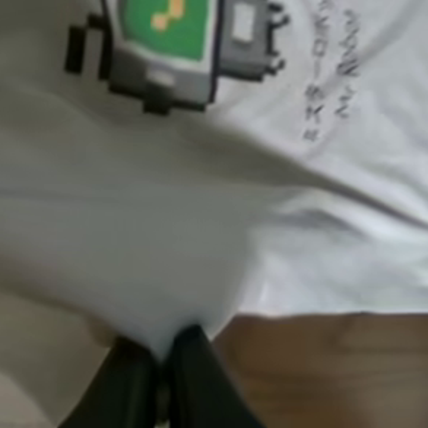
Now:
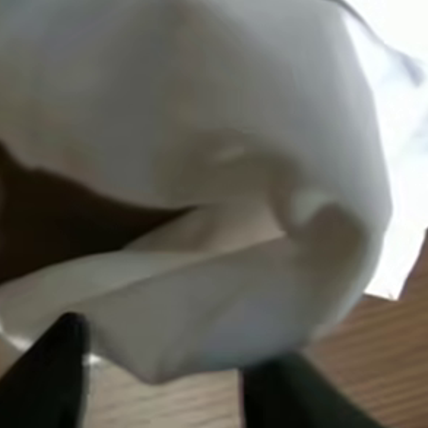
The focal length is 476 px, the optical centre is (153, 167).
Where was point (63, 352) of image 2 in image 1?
on the gripper
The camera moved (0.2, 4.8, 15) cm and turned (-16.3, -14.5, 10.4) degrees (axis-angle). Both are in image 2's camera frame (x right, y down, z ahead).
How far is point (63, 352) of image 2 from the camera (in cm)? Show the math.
Match in image 1: it moves with the camera, so can't triangulate
Estimated depth ≈ 7.6 cm
